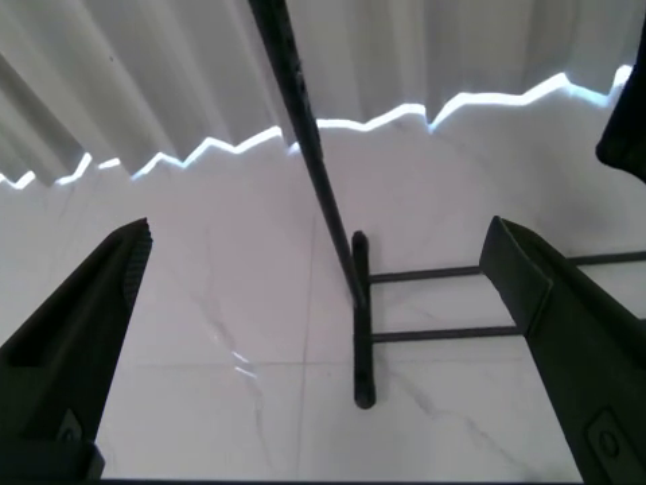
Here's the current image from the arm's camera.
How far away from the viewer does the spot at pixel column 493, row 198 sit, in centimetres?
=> ~106 centimeters
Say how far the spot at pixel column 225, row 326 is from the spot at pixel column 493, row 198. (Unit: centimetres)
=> ~69 centimeters
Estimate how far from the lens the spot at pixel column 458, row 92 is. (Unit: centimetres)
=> ~117 centimeters
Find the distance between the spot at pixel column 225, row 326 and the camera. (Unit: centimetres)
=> ~100 centimeters
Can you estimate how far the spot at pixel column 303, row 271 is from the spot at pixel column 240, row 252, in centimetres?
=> ~18 centimeters
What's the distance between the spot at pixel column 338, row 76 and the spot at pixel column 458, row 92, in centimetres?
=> ~32 centimeters
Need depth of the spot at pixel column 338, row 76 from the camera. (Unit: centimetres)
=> ~113 centimeters
